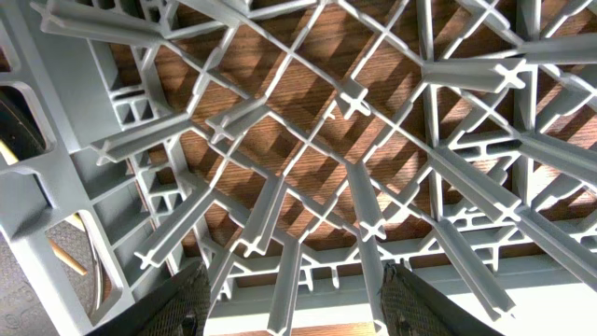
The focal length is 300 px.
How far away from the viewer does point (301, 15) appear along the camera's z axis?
0.182m

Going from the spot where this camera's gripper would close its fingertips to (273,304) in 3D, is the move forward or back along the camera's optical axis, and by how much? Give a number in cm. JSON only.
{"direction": "forward", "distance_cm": 7.1}

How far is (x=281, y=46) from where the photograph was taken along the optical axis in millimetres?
167

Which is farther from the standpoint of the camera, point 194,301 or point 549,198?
point 549,198

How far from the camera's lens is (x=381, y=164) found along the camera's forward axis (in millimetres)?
212

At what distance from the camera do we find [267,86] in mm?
199

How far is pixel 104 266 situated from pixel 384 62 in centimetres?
21.6

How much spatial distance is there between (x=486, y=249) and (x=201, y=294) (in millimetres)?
207

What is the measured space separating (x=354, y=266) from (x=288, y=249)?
0.059m

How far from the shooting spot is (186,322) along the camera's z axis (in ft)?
0.259

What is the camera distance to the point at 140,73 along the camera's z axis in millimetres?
189

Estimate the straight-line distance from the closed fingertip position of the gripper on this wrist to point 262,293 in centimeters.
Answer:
16.3

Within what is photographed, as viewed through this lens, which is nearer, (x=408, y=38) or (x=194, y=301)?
(x=194, y=301)

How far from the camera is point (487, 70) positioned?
0.109 metres

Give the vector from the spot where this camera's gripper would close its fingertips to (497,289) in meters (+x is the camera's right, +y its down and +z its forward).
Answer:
(0.097, 0.024, 0.048)

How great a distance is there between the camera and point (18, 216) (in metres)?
0.138

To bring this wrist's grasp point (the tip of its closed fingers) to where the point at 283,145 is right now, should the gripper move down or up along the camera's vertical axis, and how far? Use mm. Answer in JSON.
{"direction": "up", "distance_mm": 50}

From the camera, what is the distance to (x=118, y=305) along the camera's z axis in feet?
0.588

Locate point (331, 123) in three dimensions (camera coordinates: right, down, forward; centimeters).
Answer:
(2.4, -2.9, 20.5)

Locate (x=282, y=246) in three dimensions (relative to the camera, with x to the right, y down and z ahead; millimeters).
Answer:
(-10, 61, 233)

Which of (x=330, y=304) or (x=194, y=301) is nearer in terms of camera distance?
(x=194, y=301)

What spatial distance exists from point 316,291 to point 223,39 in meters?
0.189

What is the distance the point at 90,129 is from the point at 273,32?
12.4 centimetres

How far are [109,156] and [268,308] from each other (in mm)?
164

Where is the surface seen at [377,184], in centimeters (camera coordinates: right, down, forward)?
(5.5, 1.2, 20.3)
